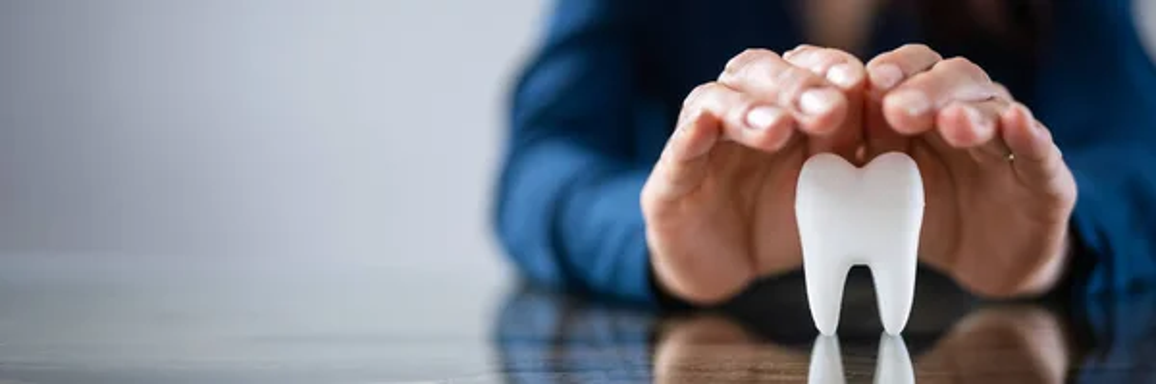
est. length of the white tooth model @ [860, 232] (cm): 6.8
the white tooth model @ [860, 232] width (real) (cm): 4.8
